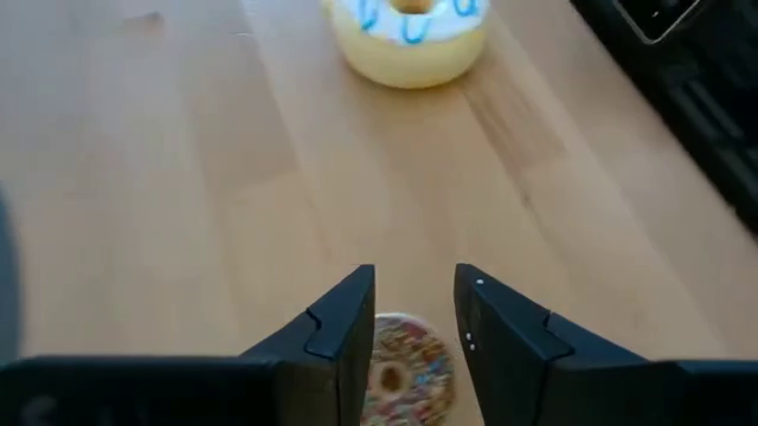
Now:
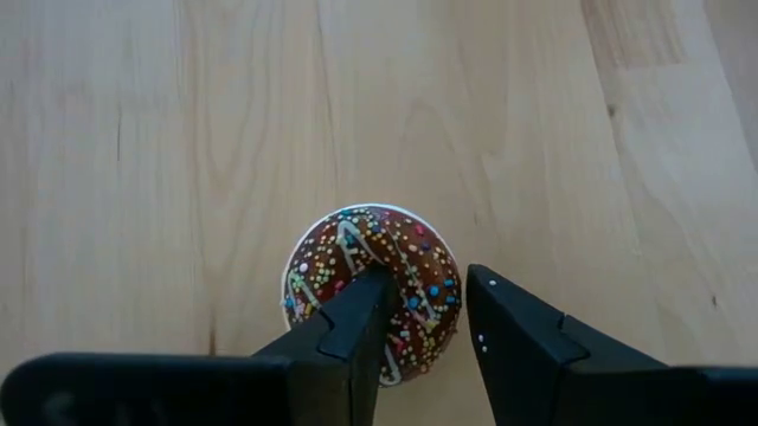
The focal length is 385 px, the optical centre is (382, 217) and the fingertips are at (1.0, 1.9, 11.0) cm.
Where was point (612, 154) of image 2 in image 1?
[536, 234]
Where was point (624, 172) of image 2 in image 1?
[549, 244]
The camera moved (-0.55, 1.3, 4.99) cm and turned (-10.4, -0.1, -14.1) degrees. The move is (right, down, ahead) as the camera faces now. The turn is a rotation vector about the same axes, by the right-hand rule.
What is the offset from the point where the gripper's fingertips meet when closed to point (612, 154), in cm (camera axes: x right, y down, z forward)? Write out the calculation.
Same point in image 1: (536, 234)
Lens distortion: small
With the camera's turn undone = (536, 234) rotated by (10.4, 0.1, 14.1) degrees = (536, 202)
Parallax in x = 536 − 612 = -76 px
Pixels from centre = 536 − 382 = 154 px
Depth = (focal length × move right − pixels from centre × move ahead) / parallax = (385 × (-0.55) − 154 × 4.99) / (-76) = (-211.75 − 768.46) / (-76) = -980.21 / (-76) = 12.9 cm
Right of the camera = (x − centre x) × depth / focal length = (612 − 382) × 12.9 / 385 = 7.7 cm
Down from the camera = (y − centre y) × depth / focal length = (154 − 217) × 12.9 / 385 = -2.1 cm
Offset = (right, down, depth) − fingertips = (7.7, -2.1, 12.9) − (1.0, 1.9, 11.0) = (6.7, -4.0, 1.9) cm
If I closed now, would that point be between the fingertips? no
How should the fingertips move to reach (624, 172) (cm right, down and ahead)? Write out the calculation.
Same point in image 1: (549, 244)
Lens distortion: small
With the camera's turn undone = (549, 244) rotated by (10.4, 0.1, 14.1) degrees = (546, 215)
Parallax in x = 546 − 624 = -78 px
Pixels from centre = 546 − 382 = 164 px
Depth = (focal length × move right − pixels from centre × move ahead) / parallax = (385 × (-0.55) − 164 × 4.99) / (-78) = (-211.75 − 818.36) / (-78) = -1030.11 / (-78) = 13.2 cm
Right of the camera = (x − centre x) × depth / focal length = (624 − 382) × 13.2 / 385 = 8.3 cm
Down from the camera = (y − centre y) × depth / focal length = (172 − 217) × 13.2 / 385 = -1.5 cm
Offset = (right, down, depth) − fingertips = (8.3, -1.5, 13.2) − (1.0, 1.9, 11.0) = (7.3, -3.4, 2.2) cm
If I closed now, would that point be between the fingertips? no
